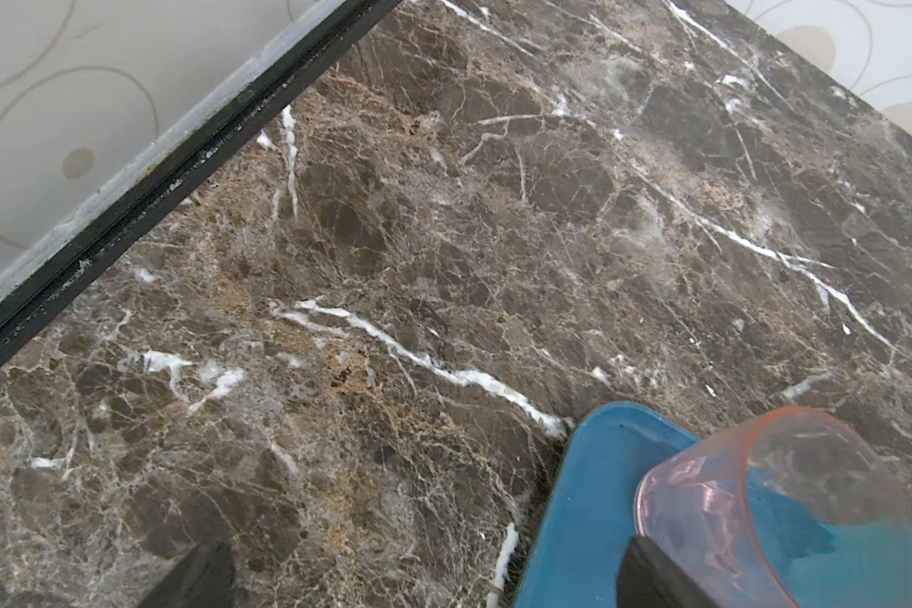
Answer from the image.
Query: In this picture, the pink tumbler is left of the gripper or right?
Result: Going by the photo, right.
Query: What's the camera's distance to the pink tumbler?
Result: About 17.1cm from the camera.
